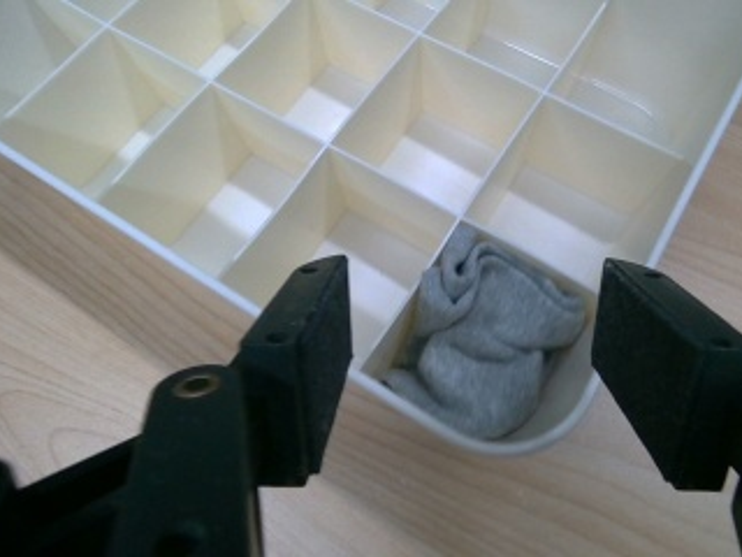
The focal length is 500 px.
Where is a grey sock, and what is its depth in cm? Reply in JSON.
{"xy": [488, 337], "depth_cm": 17.7}
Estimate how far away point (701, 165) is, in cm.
14.8
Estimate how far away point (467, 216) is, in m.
0.181
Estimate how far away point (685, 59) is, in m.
0.218
